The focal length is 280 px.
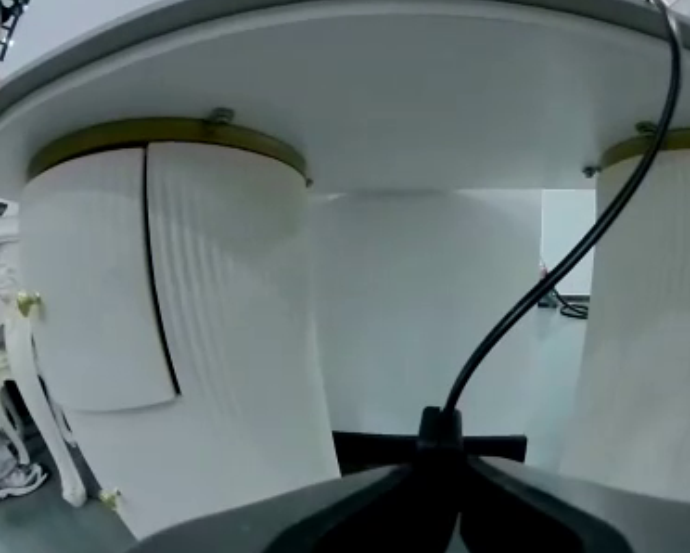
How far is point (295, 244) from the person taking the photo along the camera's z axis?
1.208 feet

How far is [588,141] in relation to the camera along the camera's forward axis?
0.762 feet

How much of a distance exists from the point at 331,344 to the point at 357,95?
57.7cm

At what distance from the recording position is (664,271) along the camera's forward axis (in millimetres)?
160

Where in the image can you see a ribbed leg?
(169, 316)

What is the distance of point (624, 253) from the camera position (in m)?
0.211

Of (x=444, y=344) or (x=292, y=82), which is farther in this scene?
(x=444, y=344)

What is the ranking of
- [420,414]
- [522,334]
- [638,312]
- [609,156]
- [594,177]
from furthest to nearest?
1. [420,414]
2. [522,334]
3. [594,177]
4. [609,156]
5. [638,312]

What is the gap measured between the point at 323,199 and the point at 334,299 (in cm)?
23.8

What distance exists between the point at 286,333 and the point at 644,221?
0.420 m

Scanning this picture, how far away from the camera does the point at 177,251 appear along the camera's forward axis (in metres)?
0.249

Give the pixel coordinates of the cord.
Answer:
(546, 282)

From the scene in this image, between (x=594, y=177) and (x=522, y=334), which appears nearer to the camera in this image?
(x=594, y=177)

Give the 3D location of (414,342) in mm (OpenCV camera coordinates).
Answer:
(162, 156, 641)

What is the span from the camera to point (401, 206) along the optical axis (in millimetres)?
629

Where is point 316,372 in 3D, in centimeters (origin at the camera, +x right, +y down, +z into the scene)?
(-4.6, 13.8, 40.4)

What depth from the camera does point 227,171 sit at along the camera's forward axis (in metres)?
0.278

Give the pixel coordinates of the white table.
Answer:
(388, 56)

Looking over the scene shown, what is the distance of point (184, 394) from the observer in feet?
0.819

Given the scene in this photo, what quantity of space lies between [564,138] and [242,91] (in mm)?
323
